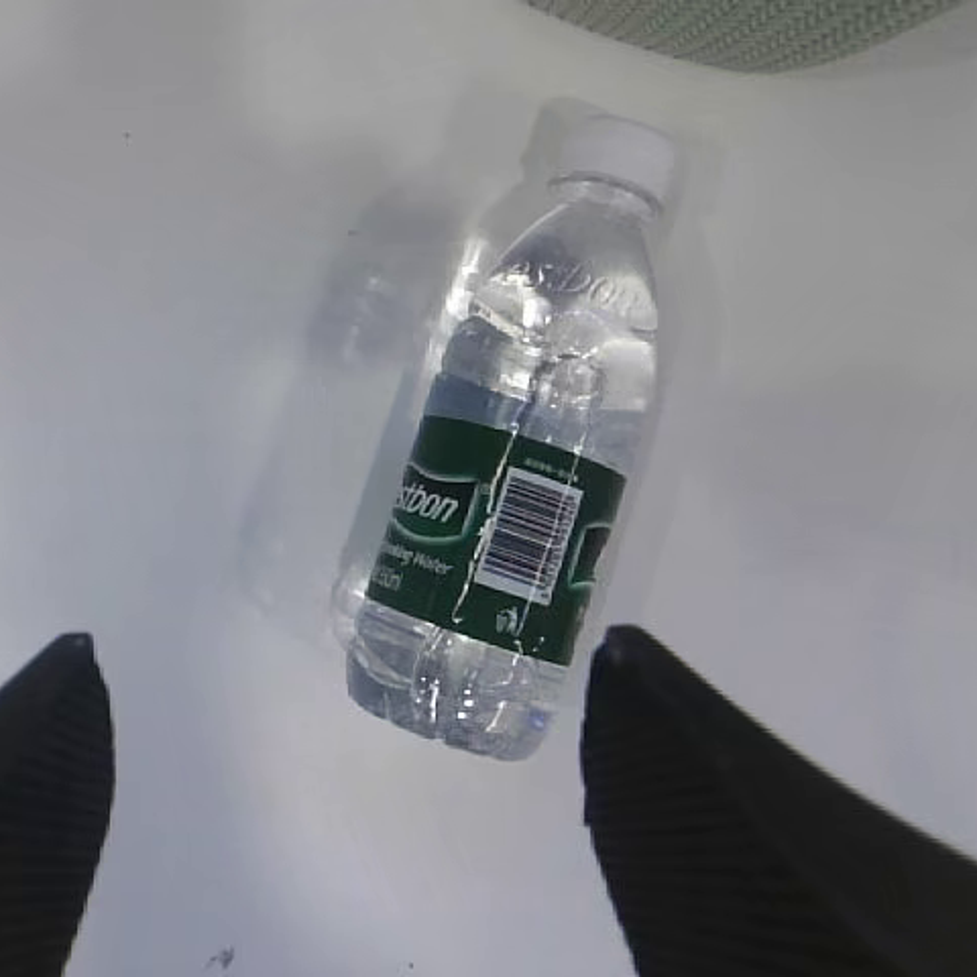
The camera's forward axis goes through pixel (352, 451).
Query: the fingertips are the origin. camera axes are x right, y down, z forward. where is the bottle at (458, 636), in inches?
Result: (1.1, 0.9, 5.2)
